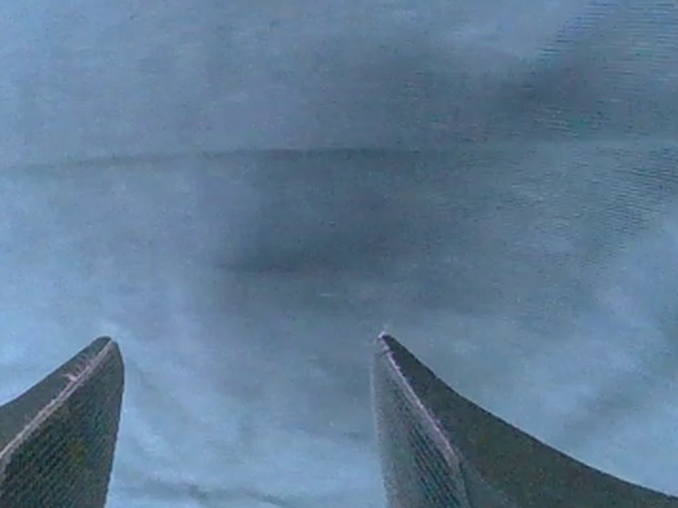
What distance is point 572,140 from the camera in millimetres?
139

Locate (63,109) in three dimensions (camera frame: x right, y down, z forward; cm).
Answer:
(-5.8, -3.0, 15.3)

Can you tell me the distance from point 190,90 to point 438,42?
0.05m

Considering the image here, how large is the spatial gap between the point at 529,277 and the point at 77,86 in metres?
0.10

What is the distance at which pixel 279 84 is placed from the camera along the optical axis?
0.14 meters

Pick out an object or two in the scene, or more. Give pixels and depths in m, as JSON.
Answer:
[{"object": "black cloth", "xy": [268, 44], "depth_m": 0.139}]

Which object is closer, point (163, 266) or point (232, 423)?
point (163, 266)

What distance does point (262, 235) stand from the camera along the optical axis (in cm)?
16.0

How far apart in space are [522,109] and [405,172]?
0.02 metres

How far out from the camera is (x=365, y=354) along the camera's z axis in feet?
0.56

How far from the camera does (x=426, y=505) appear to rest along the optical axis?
0.331 feet

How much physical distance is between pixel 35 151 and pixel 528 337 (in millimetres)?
114

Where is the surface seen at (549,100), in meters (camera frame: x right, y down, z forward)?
(0.037, -0.027, 0.136)

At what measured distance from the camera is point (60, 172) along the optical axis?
0.16 m

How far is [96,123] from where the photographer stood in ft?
0.50

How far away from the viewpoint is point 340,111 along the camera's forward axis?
14.3 centimetres
